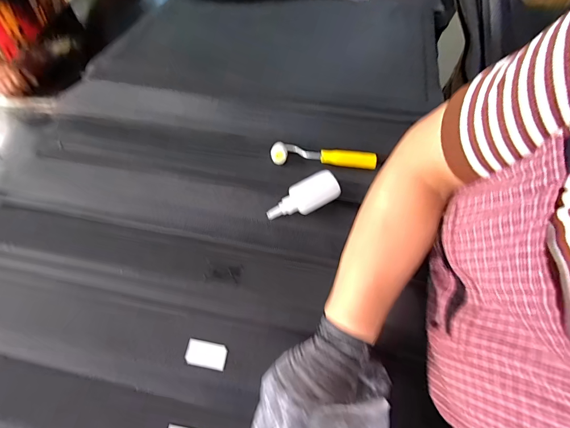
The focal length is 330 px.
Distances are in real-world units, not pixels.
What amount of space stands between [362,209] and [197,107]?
0.456 m

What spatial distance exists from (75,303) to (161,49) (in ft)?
1.996

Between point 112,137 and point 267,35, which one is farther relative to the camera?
point 267,35

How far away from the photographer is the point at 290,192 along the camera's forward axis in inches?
20.89

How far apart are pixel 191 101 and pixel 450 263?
0.587 meters

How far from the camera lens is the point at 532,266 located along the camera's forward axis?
0.761 ft

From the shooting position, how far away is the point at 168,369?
42.6cm

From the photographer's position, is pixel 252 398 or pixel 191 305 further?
pixel 191 305

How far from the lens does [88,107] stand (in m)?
0.671

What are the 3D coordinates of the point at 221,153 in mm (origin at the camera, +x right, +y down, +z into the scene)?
(-120, -112, 615)

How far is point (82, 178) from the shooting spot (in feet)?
1.883

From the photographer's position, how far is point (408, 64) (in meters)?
0.735

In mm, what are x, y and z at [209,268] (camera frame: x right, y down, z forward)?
(-113, 82, 491)

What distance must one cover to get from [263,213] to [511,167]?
334 millimetres

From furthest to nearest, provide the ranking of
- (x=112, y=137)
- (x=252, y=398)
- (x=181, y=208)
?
(x=112, y=137) > (x=181, y=208) > (x=252, y=398)

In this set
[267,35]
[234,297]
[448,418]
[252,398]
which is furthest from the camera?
[267,35]

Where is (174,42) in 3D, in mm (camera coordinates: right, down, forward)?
(-267, -413, 787)

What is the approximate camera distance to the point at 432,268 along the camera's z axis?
38.8 cm

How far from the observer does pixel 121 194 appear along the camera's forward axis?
0.557 m

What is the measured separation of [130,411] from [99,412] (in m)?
0.040

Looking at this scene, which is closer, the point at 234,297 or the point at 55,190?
the point at 234,297

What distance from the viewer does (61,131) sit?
62.4cm

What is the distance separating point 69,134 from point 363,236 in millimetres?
592
